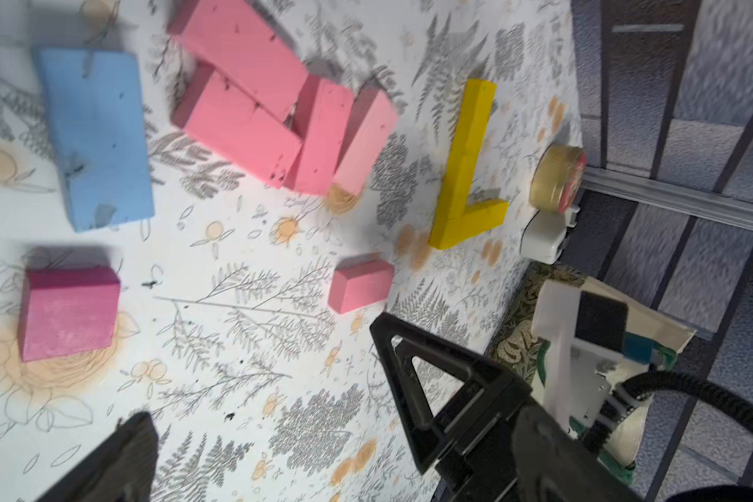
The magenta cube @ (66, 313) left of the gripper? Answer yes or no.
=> Yes
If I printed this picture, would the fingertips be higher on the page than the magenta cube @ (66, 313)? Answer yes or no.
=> No
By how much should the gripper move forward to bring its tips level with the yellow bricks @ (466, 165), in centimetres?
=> Approximately 26.0 cm
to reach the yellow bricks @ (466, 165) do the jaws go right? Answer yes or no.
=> Yes
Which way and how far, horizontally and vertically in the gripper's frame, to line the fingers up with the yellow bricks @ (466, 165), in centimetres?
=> 12.5 cm right / 2.4 cm down
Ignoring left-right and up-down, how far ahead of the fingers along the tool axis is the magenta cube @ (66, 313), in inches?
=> Approximately 1.9 in
